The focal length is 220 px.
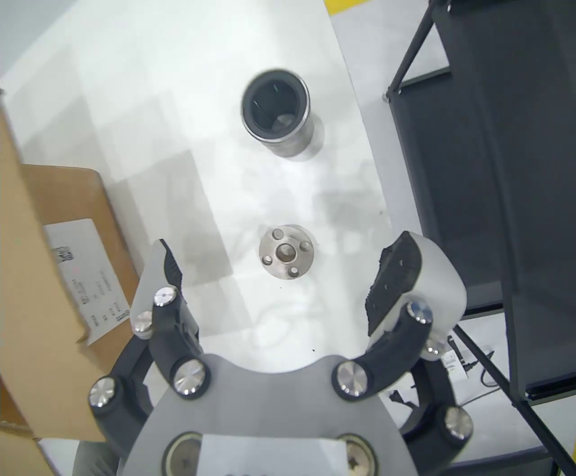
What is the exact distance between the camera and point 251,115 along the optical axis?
0.156 metres

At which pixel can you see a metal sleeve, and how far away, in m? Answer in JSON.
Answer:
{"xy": [276, 117], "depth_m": 0.193}

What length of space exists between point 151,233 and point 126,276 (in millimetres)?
62

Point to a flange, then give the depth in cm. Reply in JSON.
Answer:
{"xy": [286, 253], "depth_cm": 21.9}

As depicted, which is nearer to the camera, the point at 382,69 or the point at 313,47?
the point at 313,47

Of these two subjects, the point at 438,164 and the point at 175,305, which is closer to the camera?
the point at 175,305

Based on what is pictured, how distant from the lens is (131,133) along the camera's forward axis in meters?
0.255

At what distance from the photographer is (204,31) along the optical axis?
0.217 m

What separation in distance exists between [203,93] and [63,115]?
0.218 metres

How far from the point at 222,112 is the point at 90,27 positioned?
22.5 cm

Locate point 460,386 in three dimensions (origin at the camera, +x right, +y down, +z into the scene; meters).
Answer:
(0.730, 0.631, 0.792)

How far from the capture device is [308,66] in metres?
0.204

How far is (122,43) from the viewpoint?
9.34 inches

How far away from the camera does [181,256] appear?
0.888 ft

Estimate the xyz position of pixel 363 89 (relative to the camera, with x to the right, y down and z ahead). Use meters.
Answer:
(0.303, -0.513, 0.754)

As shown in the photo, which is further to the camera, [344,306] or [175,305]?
[344,306]

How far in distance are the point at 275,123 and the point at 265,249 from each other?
0.123 m

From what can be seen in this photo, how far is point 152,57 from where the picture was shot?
0.233 metres

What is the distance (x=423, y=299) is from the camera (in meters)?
0.072
